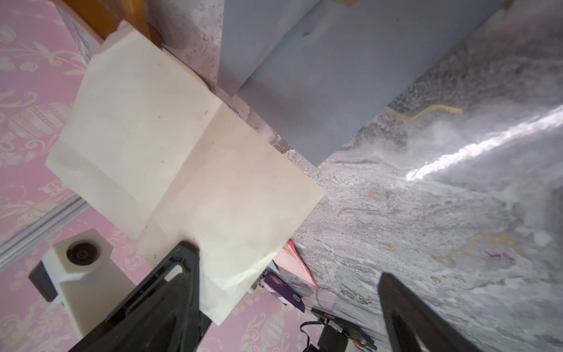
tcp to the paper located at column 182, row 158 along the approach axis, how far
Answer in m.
~0.073 metres.
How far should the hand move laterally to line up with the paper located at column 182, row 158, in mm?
Left: 75 millimetres.
